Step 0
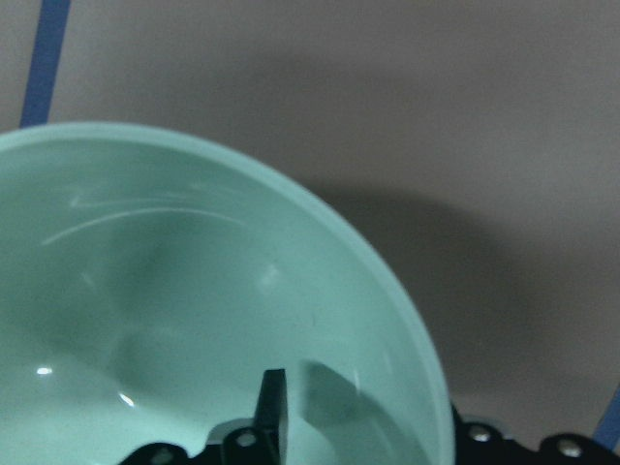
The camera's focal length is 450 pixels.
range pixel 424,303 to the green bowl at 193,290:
0.083 m
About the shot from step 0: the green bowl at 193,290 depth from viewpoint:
0.156 m
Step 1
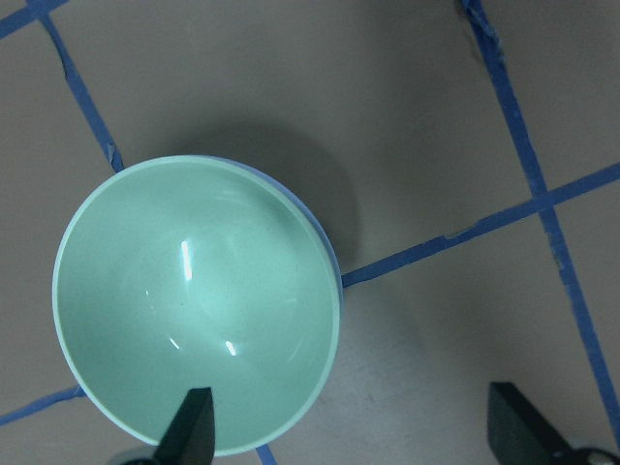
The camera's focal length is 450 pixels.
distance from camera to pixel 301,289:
0.273 m
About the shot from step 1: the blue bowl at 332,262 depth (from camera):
0.225 m
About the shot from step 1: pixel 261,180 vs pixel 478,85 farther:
pixel 478,85
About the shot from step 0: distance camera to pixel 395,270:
0.162 m
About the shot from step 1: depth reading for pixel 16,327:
0.316 m
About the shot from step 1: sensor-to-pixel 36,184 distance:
0.296 m
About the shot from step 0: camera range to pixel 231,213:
0.152 m
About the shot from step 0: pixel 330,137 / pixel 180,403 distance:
0.108 m
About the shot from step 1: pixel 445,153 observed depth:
0.279 m
